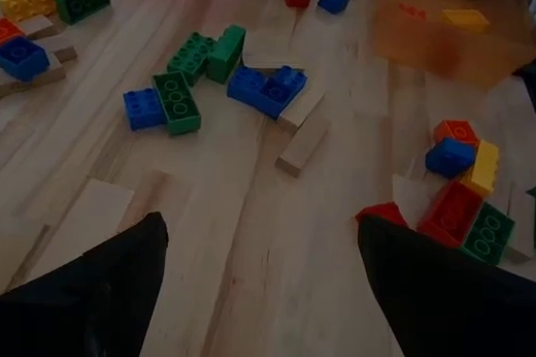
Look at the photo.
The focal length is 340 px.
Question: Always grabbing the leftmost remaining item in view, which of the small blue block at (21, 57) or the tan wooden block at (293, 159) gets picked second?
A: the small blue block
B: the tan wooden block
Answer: B

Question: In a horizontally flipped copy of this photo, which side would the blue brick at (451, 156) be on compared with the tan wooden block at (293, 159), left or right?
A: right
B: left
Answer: B

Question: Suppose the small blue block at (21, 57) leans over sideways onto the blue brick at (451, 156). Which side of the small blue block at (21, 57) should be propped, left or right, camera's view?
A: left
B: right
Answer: B

